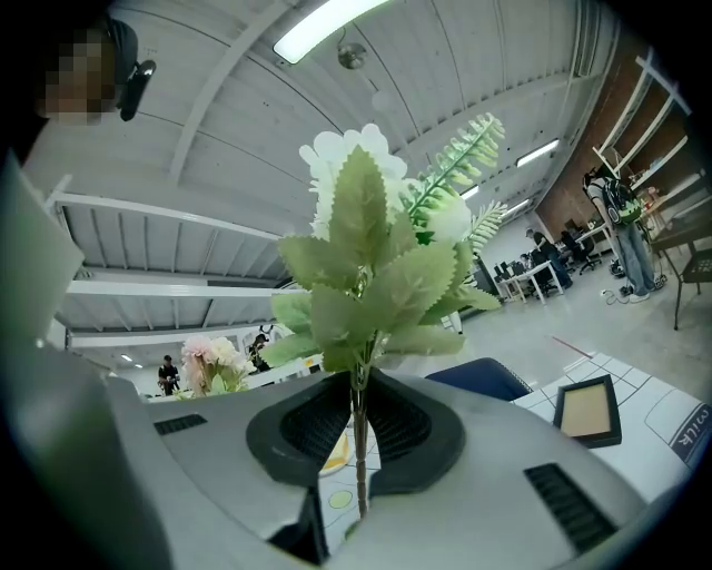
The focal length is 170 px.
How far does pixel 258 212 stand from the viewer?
1.877m

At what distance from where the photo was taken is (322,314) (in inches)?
3.21

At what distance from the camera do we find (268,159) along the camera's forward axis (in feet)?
4.428

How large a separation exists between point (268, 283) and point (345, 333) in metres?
1.745

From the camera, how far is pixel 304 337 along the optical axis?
0.323 feet

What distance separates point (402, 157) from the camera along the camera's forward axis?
5.772ft

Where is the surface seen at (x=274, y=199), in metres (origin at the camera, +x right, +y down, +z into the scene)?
(-1.055, -1.067, 1.830)

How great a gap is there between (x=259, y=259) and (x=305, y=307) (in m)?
1.382

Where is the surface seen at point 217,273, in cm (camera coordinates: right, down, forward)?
(-114.6, -9.9, 112.4)

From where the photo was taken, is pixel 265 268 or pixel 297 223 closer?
pixel 265 268

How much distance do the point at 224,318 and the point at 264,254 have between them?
0.557 m

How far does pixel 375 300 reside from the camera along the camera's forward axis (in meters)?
0.083

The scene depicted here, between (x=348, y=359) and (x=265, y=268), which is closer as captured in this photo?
(x=348, y=359)

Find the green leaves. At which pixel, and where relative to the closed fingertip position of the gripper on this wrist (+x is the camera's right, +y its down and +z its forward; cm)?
[372,266], offset (1.4, -6.3, -1.8)

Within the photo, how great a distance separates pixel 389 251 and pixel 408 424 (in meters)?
0.084

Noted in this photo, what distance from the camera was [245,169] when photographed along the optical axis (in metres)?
1.326

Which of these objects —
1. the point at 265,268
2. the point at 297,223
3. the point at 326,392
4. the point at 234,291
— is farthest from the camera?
the point at 297,223

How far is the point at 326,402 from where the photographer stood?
73 mm
